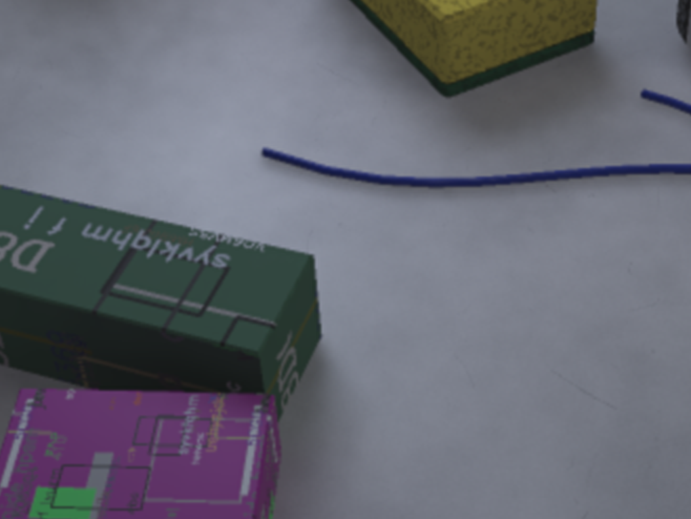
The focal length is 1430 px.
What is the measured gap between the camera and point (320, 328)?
45.3 cm

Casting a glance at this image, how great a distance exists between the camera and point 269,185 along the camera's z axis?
0.51m

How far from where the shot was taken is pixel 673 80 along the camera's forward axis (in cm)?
54.1

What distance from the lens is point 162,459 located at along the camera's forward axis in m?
0.39
